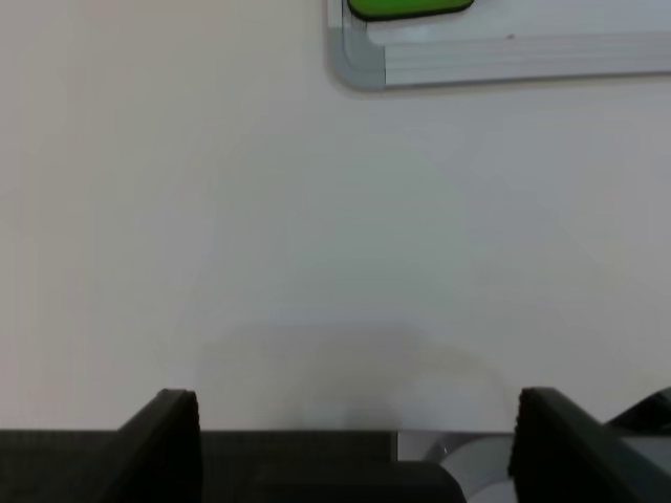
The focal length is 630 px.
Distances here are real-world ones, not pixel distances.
1. Give me the direct distance from pixel (435, 385) to pixel (312, 133). Roughly is fine. Tell me briefly.
Just about 0.14 metres.
2. camera to pixel (582, 290) distance pls
Roughly is fine. Tell me briefly.
Roughly 0.31 metres from the viewpoint.
3. Could you tell me how far apart pixel (306, 415) and pixel (93, 18) really are? Roughly is fine. Tell me briefly.
Roughly 0.22 metres in a straight line.
4. what depth is pixel (327, 421) at
Roughly is fine. Tell me briefly.
Approximately 0.33 metres.
5. If I'm looking through this camera, how far away is pixel (614, 375)? Roughly is fine. Tell me briefly.
Around 0.32 metres.
6. What depth does the camera see pixel (306, 415) at? Roughly is fine. Tell me briefly.
0.33 metres or so.
7. How far does the camera sit from pixel (312, 133)? Roughly is fine. Tell me briefly.
About 0.30 metres.
8. Need depth of pixel (435, 385) from the camera. Roughly is fine. Answer in a sentence.
It's about 0.32 metres away.
